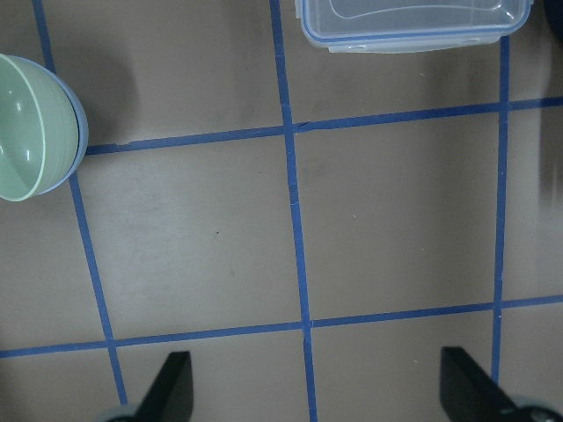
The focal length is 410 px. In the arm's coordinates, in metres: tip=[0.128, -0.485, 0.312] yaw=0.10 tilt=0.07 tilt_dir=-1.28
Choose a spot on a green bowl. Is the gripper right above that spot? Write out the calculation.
Green bowl: at (30, 118)
Spot straight below the gripper: (291, 214)
Offset right in the image: about -0.273 m
Offset up in the image: about 0.116 m
Image right, in the arm's axes = (cos(yaw), sin(yaw)) = (cos(0.10), sin(0.10)) = (0.995, 0.100)
Image up, in the arm's axes = (-sin(yaw), cos(yaw)) = (-0.100, 0.995)
Move = offset right * image right + offset up * image up = -0.273 * (0.995, 0.100) + 0.116 * (-0.100, 0.995) = (-0.283, 0.088) m
Target = tip + move = (0.128, -0.485) + (-0.283, 0.088) = (-0.155, -0.397) m
Length of the move = sqrt((-0.283)^2 + 0.088^2) = 0.296 m
Lined up (within 0.02 m)? 0.296 >= 0.02, so no
